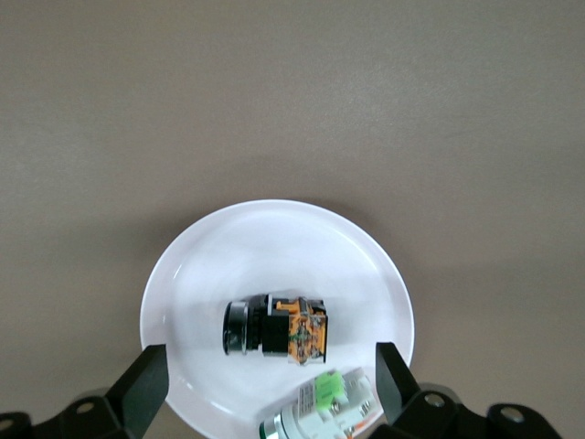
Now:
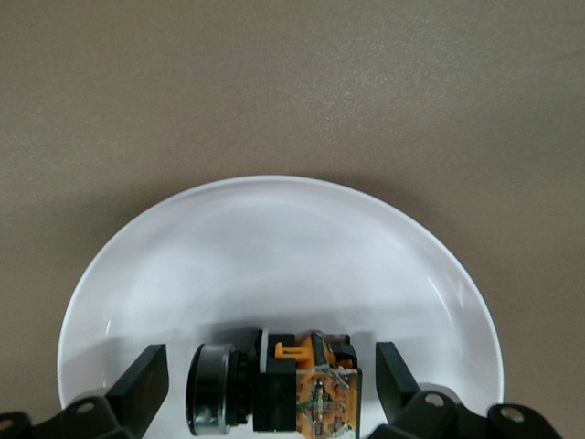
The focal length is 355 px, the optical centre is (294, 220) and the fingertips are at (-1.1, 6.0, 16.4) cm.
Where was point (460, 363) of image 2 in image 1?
[392, 319]
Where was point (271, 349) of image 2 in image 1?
[274, 304]
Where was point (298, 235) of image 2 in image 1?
[292, 236]
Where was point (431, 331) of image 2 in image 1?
[374, 298]
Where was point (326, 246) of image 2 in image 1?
[310, 243]
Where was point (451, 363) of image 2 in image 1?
[386, 319]
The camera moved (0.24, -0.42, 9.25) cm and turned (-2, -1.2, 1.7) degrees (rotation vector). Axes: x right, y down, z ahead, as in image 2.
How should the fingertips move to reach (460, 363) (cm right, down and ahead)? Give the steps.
Match in image 1: (392, 319)
Lens distortion: small
With the camera's turn undone = (392, 319) rotated by (2, 1.2, -1.7) degrees = (402, 303)
Shift in y = 303 − 363 = -60 px
Pixels from centre = 303 − 220 = 83 px
Depth = (focal length × move down − pixels from centre × move ahead) / shift = (355 × (-0.42) − 83 × 9.25) / (-60) = (-149.1 − 767.75) / (-60) = -916.85 / (-60) = 15.3 cm
Right of the camera = (x − centre x) × depth / focal length = (460 − 294) × 15.3 / 355 = 7.2 cm
Down from the camera = (y − centre y) × depth / focal length = (363 − 220) × 15.3 / 355 = 6.2 cm
Offset = (right, down, depth) − fingertips = (7.2, 6.2, 15.3) − (-1.1, 6.0, 16.4) = (8.3, 0.2, -1.1) cm
Between the fingers? no
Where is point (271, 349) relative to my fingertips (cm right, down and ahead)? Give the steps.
Match in image 1: (274, 304)
Lens distortion: small
With the camera's turn undone = (274, 304) rotated by (2, 1.2, -1.7) degrees = (284, 291)
Shift in y = 291 − 349 = -58 px
Pixels from centre = 291 − 220 = 71 px
Depth = (focal length × move down − pixels from centre × move ahead) / shift = (355 × (-0.42) − 71 × 9.25) / (-58) = (-149.1 − 656.75) / (-58) = -805.85 / (-58) = 13.9 cm
Right of the camera = (x − centre x) × depth / focal length = (271 − 294) × 13.9 / 355 = -0.9 cm
Down from the camera = (y − centre y) × depth / focal length = (349 − 220) × 13.9 / 355 = 5.1 cm
Offset = (right, down, depth) − fingertips = (-0.9, 5.1, 13.9) − (-1.1, 6.0, 16.4) = (0.2, -0.9, -2.5) cm
Between the fingers? maybe
